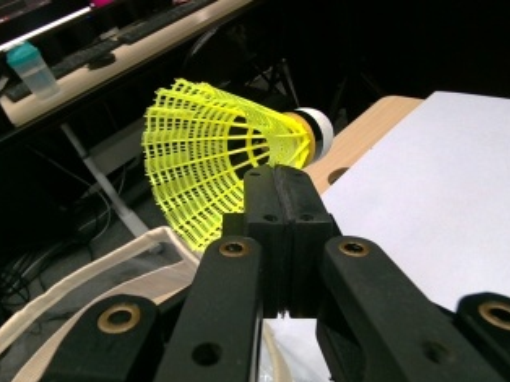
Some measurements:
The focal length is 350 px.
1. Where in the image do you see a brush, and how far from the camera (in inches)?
no brush in this image
2. Can I get the width of the bottle?
3.5 in
